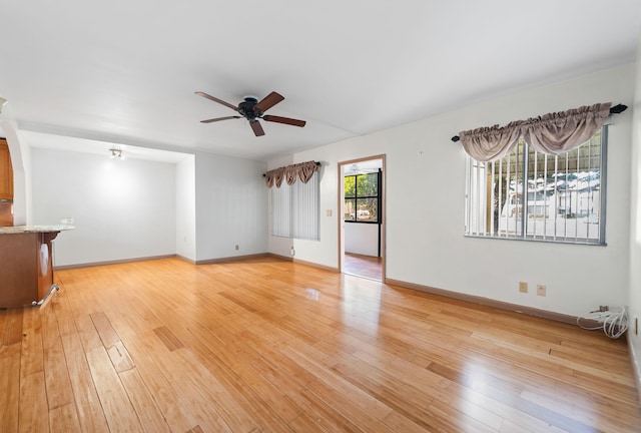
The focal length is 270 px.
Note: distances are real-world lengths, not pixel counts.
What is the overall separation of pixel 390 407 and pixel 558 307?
2.36 meters

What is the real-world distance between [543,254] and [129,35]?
4248 millimetres

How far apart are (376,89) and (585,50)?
172 centimetres

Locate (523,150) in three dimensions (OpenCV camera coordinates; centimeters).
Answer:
(227, -74, 300)

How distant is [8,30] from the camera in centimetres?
190

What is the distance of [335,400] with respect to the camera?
1656 mm

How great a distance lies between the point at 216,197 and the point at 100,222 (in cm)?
234

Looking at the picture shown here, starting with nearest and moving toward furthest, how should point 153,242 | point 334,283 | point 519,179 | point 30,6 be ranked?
point 30,6 < point 519,179 < point 334,283 < point 153,242

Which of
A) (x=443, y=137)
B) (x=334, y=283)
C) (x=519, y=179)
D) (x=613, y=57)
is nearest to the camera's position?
(x=613, y=57)

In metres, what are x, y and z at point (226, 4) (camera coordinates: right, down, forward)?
(-0.60, -1.35, 1.70)

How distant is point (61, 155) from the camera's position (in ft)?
16.8

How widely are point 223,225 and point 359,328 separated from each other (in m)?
4.42

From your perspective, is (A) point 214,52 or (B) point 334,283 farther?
(B) point 334,283

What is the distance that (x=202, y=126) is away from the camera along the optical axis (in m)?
4.06

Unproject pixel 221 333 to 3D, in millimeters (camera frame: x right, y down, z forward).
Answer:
(-944, 1116, 2557)

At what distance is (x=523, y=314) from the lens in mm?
2949

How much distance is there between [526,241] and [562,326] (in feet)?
2.88

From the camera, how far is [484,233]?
3.27 meters

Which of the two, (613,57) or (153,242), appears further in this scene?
(153,242)

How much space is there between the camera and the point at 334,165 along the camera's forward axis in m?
5.07

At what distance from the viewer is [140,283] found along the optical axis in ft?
14.0

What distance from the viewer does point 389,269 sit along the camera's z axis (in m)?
4.19

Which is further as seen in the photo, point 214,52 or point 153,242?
point 153,242
